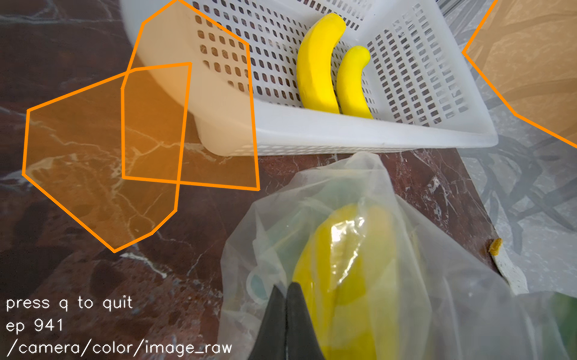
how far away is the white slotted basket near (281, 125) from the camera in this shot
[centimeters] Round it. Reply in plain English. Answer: It's about 7 centimetres away.
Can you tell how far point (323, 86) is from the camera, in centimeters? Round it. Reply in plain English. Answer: About 21 centimetres from the camera.
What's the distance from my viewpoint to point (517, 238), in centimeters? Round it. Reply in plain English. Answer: Approximately 48 centimetres.
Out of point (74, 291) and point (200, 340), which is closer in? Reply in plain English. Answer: Point (74, 291) is the nearer one.
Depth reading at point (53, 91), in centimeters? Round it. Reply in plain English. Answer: It's 12 centimetres away.
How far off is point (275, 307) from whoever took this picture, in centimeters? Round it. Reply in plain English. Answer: 8 centimetres.
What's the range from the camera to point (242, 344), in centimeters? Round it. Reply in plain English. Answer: Maybe 13 centimetres.
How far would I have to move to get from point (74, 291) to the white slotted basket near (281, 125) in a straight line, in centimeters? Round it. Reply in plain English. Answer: The distance is about 13 centimetres.
